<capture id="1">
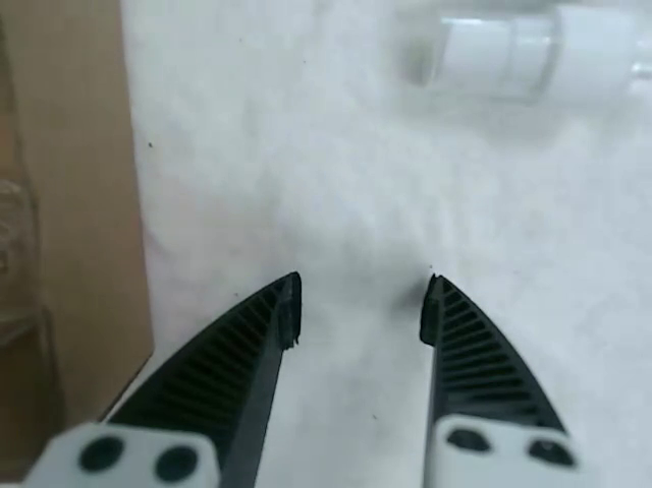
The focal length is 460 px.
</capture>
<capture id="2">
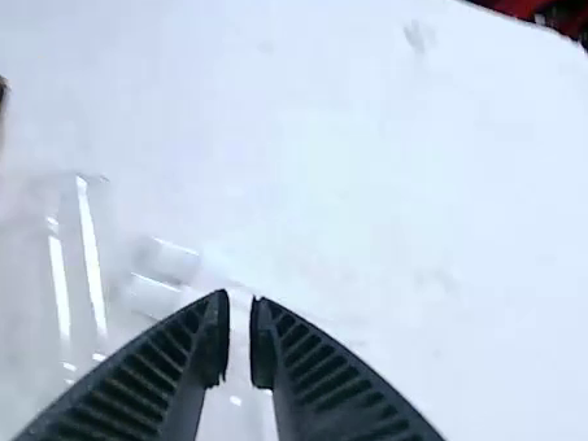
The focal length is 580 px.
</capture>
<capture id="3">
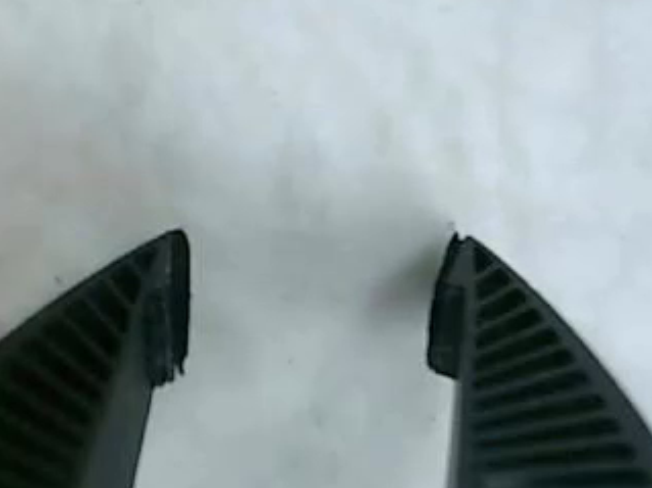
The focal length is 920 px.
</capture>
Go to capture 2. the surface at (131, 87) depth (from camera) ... 33.4 centimetres.
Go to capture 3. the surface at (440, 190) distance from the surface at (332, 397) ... 3.2 centimetres.
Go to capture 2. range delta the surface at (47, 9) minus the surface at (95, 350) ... 6.9 centimetres.
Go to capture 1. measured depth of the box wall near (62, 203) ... 7.6 centimetres.
